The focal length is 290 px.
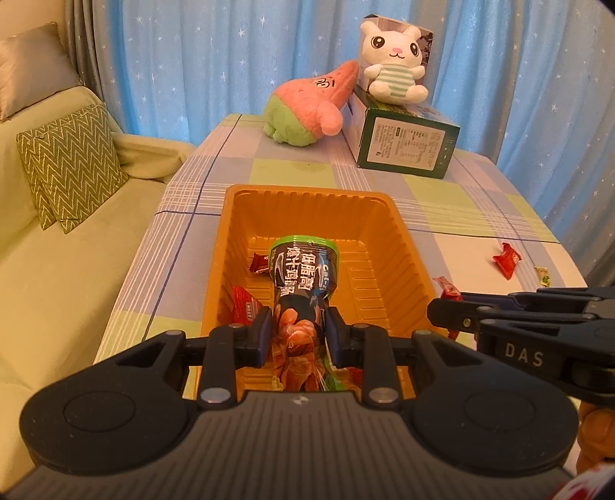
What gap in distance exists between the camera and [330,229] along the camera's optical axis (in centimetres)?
38.3

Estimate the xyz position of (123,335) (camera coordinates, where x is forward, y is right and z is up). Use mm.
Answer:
(253, -188, -98)

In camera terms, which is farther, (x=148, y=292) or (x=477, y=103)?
(x=477, y=103)

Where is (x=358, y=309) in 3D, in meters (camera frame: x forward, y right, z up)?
(0.314, 0.066, -0.074)

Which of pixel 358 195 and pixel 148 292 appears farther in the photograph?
pixel 358 195

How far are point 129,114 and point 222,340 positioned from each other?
4.541ft

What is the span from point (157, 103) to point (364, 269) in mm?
1135

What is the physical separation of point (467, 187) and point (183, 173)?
0.588m

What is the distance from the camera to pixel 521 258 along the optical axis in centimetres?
40.7

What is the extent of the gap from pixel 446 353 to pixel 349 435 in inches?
1.99

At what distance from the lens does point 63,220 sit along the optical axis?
77.1 cm

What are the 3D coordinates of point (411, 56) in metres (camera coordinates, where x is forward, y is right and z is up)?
(0.432, 0.211, 0.355)

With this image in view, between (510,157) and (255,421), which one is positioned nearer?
(255,421)

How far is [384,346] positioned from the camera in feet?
0.284

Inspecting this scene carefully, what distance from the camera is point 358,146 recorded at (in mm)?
529

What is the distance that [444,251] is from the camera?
15.70 inches

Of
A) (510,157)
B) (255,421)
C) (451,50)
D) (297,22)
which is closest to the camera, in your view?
(255,421)

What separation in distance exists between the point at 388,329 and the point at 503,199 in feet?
1.638

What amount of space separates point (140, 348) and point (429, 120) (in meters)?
0.567

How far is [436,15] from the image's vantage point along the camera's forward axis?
50.5cm

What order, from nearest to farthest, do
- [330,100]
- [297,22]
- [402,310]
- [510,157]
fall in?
[402,310], [330,100], [297,22], [510,157]

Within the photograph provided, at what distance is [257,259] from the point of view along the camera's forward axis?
0.336m

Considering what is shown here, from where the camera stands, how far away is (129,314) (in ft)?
0.896
